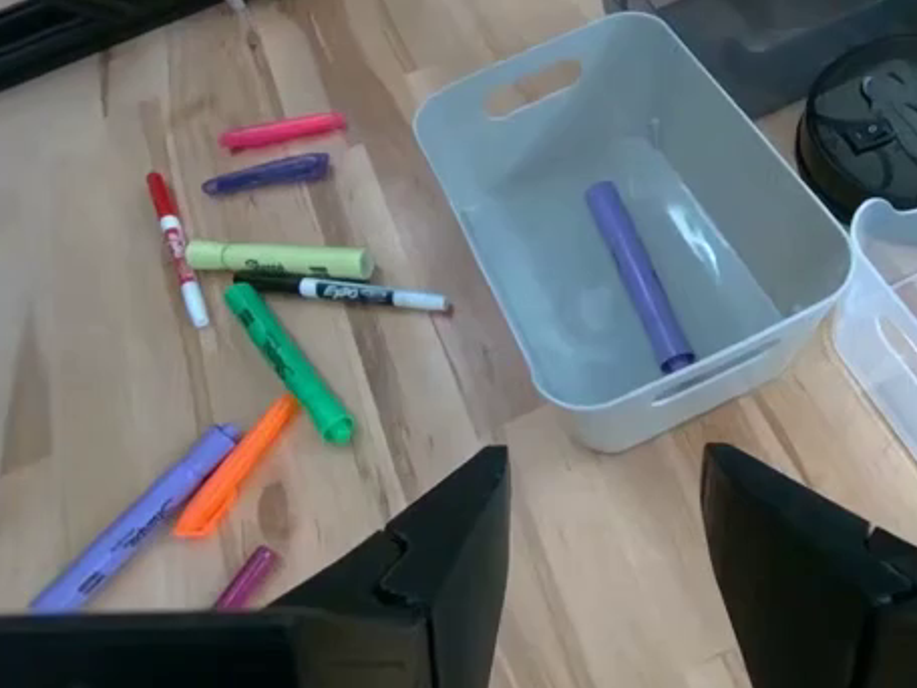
<question>If a scanner moves across this frame left to right, which of the yellow-green marker at 344,264 or the purple marker at 117,546 gets scanned earlier?</question>
<answer>The purple marker.</answer>
<question>For someone standing across from the camera and looking straight back at it, is the purple marker at 117,546 to the right or left of the green marker at 268,336?</question>
<answer>Right.</answer>
